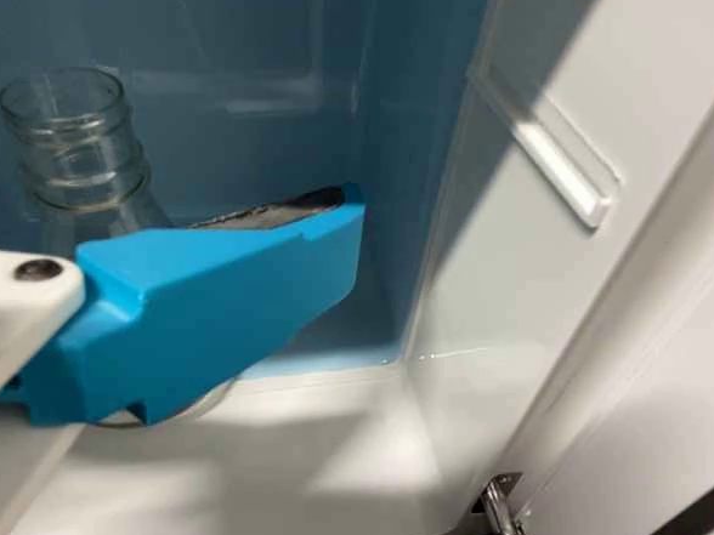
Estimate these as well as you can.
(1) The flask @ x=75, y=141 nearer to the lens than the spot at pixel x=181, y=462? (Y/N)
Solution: Y
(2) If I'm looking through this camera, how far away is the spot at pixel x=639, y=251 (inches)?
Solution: The depth of the spot at pixel x=639, y=251 is 4.2 inches.
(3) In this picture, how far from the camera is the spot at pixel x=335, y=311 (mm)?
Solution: Looking through the camera, the spot at pixel x=335, y=311 is about 293 millimeters away.
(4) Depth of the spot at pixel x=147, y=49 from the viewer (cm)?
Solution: The distance between the lens and the spot at pixel x=147, y=49 is 26.4 centimeters.
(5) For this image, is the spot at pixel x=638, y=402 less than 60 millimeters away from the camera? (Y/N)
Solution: N
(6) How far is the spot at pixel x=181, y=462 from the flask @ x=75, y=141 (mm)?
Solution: As the crow flies, the spot at pixel x=181, y=462 to the flask @ x=75, y=141 is 142 millimeters.
